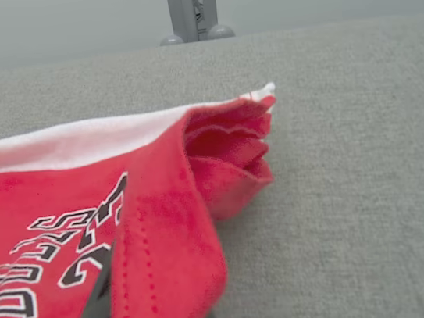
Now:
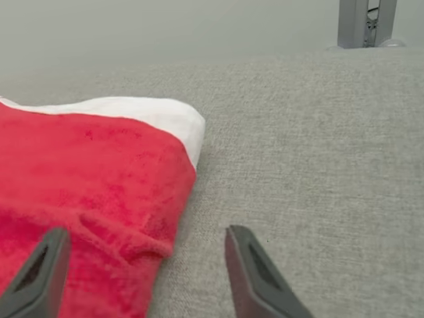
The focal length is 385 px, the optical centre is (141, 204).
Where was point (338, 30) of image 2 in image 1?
[171, 19]
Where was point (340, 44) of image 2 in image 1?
[176, 32]
